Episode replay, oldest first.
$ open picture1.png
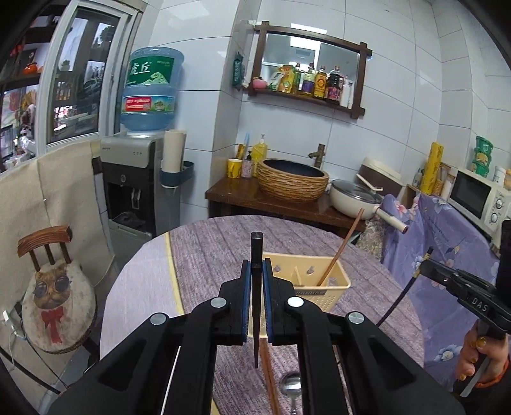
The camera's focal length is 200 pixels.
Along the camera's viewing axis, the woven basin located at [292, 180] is 33 inches out.
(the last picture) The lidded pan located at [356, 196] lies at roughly 31 inches from the camera.
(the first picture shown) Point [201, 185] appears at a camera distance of 38 inches.
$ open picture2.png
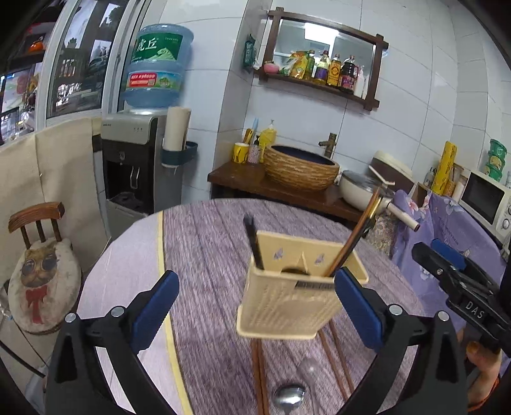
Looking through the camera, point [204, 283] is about 13 inches away.
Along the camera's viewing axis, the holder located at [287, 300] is 8 inches out.
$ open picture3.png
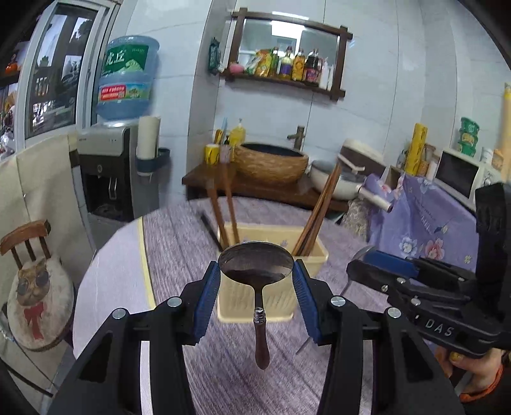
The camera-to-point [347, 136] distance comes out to 44 inches.
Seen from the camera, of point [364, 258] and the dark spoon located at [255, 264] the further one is point [364, 258].
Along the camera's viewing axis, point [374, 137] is 43 inches out.
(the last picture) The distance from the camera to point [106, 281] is 11 inches.
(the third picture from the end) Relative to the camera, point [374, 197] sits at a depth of 33 inches.
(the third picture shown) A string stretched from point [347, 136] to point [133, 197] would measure 50 inches.
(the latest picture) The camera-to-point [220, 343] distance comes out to 10 inches.
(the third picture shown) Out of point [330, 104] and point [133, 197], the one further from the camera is point [330, 104].
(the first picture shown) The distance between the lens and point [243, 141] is 47 inches.
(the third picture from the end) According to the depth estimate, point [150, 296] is 13 inches from the camera.
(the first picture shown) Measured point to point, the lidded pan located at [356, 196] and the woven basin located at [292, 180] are 12 inches apart.
